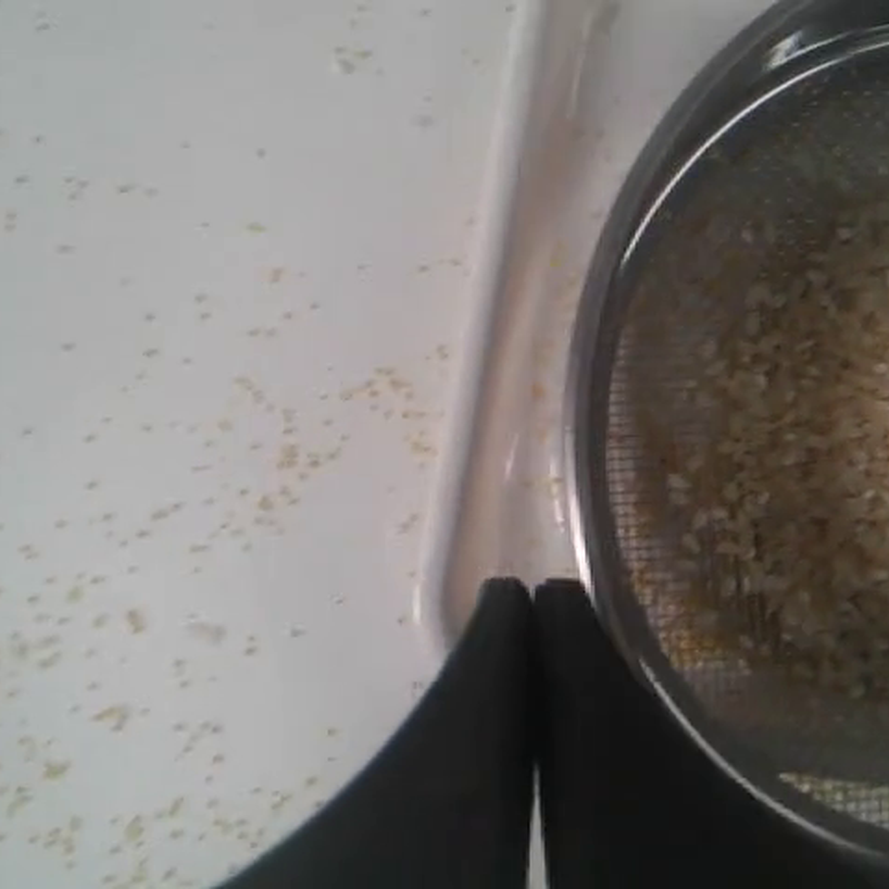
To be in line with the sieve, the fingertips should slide 0.08 m right.
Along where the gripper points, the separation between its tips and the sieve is 0.13 m.
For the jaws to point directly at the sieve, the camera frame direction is up.
